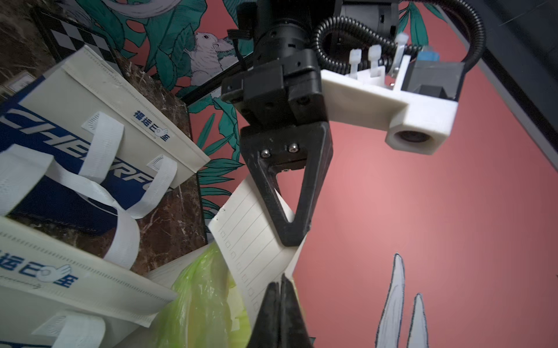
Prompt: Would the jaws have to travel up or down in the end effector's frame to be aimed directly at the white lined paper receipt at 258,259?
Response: Move down.

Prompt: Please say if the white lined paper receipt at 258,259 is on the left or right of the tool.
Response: Left.

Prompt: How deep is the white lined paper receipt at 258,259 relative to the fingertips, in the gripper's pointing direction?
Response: 4.0 cm along the approach axis.

